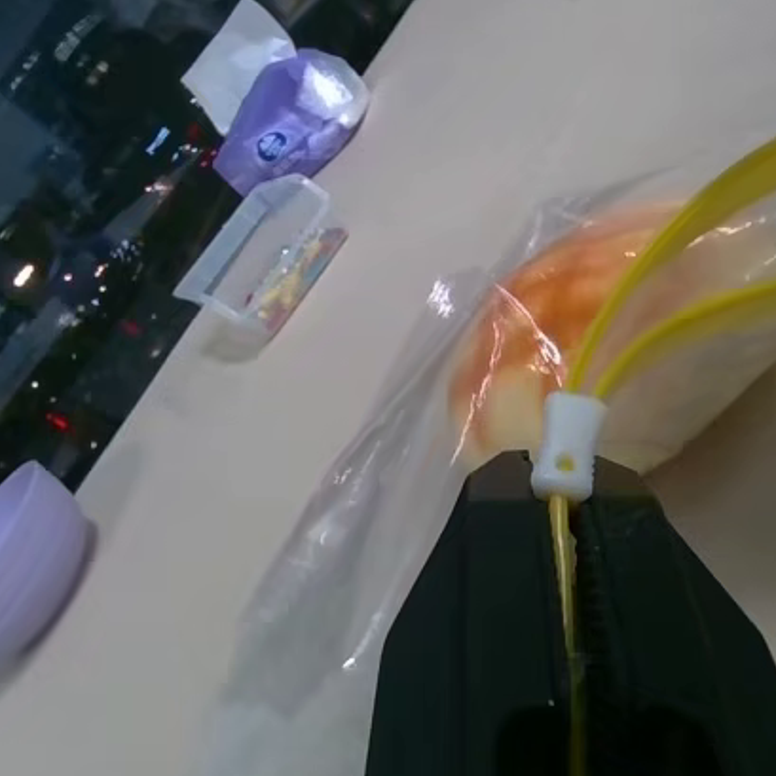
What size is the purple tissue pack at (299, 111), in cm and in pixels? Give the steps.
Real span ≈ 13.9 cm
Edges: (228, 183), (346, 65)
Span in the image = sqrt((346 - 228)^2 + (183 - 65)^2) = 167 px
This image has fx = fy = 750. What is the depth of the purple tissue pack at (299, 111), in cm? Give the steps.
Distance from the camera = focal length * real span / span in the image = 750 * 13.9 / 167 = 62.4 cm
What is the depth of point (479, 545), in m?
0.071
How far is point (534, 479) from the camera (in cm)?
8.2
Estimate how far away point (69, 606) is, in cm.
44.5
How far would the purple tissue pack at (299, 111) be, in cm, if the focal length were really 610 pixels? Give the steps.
Distance from the camera = focal length * real span / span in the image = 610 * 13.9 / 167 = 50.8 cm
